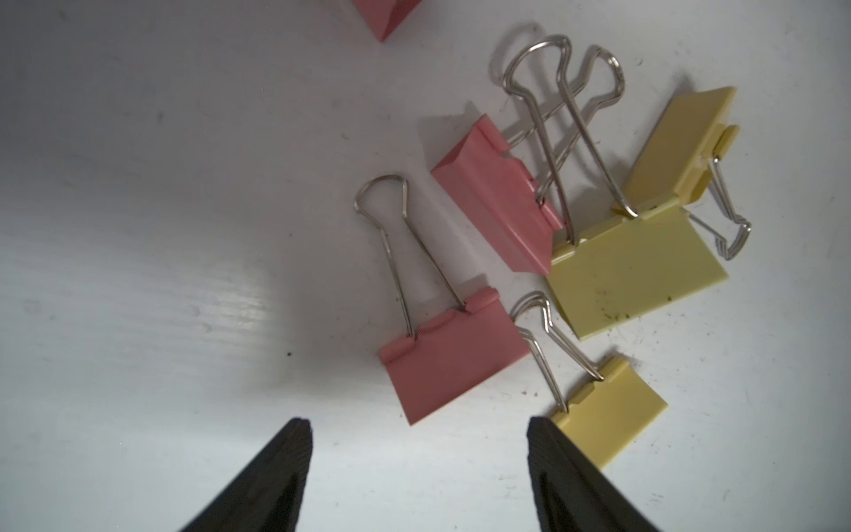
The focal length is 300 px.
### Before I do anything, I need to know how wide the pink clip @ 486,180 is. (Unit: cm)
Around 2.7 cm

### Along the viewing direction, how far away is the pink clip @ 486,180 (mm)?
Around 95 mm

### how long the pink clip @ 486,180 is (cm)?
Around 5.1 cm

